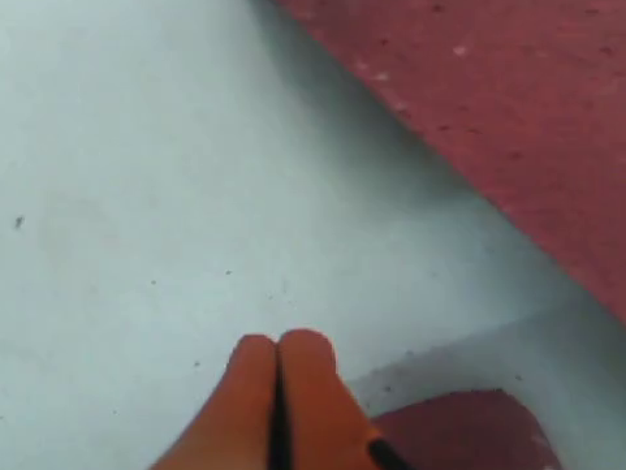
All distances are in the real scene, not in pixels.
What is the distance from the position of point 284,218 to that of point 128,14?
0.247 ft

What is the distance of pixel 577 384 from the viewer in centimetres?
20.1

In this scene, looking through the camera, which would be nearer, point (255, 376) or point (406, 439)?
point (255, 376)

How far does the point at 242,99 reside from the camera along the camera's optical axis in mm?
187

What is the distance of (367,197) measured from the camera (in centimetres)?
19.1

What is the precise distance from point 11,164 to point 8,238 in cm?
2.6

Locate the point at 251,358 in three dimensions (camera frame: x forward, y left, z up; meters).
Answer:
(0.104, 0.010, -0.020)

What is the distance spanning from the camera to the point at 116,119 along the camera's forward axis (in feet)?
0.634

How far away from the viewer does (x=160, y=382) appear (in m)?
0.219

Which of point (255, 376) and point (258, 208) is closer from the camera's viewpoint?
point (255, 376)

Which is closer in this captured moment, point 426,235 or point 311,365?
point 311,365

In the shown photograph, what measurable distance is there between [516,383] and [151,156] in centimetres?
13.2

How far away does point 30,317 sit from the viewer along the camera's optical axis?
0.716 feet

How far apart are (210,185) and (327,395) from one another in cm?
11.4

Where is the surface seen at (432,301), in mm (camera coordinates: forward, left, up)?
(199, -36, -20)

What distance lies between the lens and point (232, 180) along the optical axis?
0.638 ft

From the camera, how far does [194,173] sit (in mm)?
196
